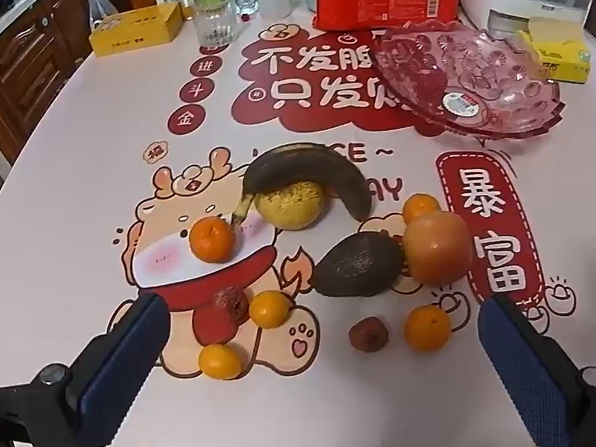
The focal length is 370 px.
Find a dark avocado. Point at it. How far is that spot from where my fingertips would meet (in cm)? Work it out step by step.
Where the fingertips would meet: at (319, 288), depth ≈ 13.1 cm
Dark avocado: at (363, 263), depth ≈ 29.5 cm
Forward = object depth - fingertip depth = 29.5 - 13.1 = 16.4 cm
Right of the fingertips ≈ 3.6 cm
Down from the fingertips ≈ 2.3 cm
Total distance = sqrt(forward^2 + right^2 + down^2) = sqrt(16.4^2 + 3.6^2 + 2.3^2) = 16.9 cm
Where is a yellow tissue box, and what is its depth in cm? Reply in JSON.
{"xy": [143, 27], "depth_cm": 58.4}
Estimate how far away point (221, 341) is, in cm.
29.6
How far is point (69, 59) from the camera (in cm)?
136.8
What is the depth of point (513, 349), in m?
0.08
